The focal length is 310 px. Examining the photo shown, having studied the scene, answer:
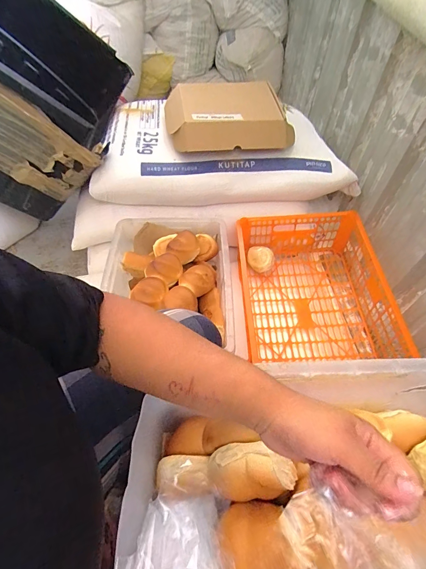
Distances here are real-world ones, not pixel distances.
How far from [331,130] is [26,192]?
0.957 meters

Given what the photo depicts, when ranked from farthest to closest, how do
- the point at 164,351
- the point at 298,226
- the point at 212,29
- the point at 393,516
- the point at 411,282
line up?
the point at 212,29 > the point at 298,226 > the point at 411,282 > the point at 164,351 > the point at 393,516

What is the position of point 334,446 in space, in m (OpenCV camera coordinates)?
(0.084, 0.112, 0.213)

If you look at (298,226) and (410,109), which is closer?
(410,109)

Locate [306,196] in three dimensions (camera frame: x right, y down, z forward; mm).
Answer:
(261, -245, 865)

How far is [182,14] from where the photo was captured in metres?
1.260

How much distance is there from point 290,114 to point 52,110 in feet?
2.276

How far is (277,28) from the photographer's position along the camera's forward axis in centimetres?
130.3

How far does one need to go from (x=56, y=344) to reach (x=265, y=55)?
1.513m

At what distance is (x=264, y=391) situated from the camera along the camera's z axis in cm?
24.5

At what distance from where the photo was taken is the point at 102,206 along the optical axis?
0.856 meters

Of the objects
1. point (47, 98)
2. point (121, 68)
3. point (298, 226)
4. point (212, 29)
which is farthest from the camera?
point (212, 29)

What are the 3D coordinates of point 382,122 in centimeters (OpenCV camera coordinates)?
(41.7, -39.7, 76.0)

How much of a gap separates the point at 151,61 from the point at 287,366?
1.492 m

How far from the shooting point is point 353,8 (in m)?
0.832

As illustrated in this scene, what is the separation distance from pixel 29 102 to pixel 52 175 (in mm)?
180

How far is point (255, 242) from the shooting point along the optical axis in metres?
0.886

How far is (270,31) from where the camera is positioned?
1.281m

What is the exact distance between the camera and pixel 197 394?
26.2 cm

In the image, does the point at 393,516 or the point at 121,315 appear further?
the point at 121,315

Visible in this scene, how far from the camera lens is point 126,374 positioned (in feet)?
0.915

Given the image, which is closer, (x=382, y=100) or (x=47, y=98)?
(x=47, y=98)

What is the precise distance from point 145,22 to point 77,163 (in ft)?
3.114
